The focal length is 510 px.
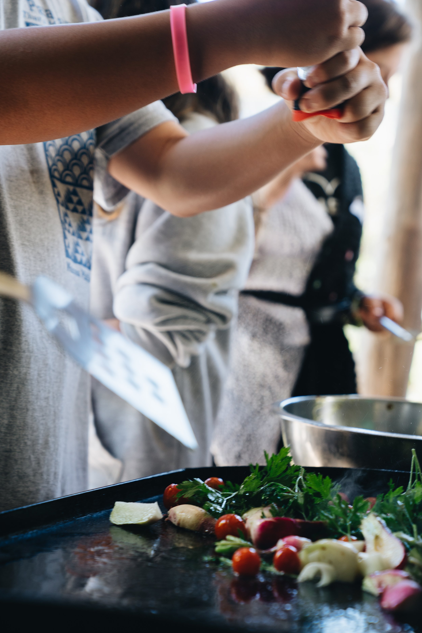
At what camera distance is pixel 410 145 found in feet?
4.18

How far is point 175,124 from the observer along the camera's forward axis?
35.0 inches

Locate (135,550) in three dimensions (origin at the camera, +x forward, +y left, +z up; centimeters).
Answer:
(49, 7, -23)

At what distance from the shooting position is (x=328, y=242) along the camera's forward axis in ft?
4.89

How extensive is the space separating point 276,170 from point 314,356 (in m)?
0.84

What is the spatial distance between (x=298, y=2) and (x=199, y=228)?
64 cm

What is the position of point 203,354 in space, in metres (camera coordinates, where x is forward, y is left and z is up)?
(1.21, 0.02, -0.09)

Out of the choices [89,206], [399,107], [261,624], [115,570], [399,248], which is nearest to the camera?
[261,624]

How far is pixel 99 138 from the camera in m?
0.88

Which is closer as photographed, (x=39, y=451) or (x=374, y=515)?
(x=374, y=515)

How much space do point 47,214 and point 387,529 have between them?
1.96ft

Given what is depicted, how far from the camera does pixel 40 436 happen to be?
724 millimetres

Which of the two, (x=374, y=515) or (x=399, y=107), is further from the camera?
(x=399, y=107)

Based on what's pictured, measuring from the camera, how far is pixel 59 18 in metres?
0.76

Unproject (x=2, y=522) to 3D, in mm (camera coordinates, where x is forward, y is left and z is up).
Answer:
(490, 201, -199)

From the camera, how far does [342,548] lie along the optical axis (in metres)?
0.45

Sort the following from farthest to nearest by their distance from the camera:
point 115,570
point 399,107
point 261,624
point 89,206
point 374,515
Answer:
point 399,107, point 89,206, point 374,515, point 115,570, point 261,624

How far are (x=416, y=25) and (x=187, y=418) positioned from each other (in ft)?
2.81

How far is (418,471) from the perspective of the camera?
1.97 ft

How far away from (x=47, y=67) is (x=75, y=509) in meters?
0.46

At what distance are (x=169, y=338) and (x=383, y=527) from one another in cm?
72

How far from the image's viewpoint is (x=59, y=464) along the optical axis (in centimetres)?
78

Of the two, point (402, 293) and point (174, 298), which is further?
point (402, 293)
